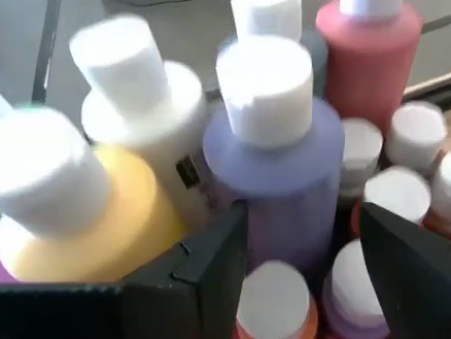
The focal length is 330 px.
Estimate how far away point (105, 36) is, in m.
0.11
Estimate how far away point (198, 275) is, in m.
0.06
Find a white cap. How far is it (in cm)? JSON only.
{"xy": [31, 170], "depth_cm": 7.8}
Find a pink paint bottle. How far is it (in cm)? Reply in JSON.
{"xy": [368, 24], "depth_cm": 14.6}
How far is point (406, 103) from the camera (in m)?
0.29
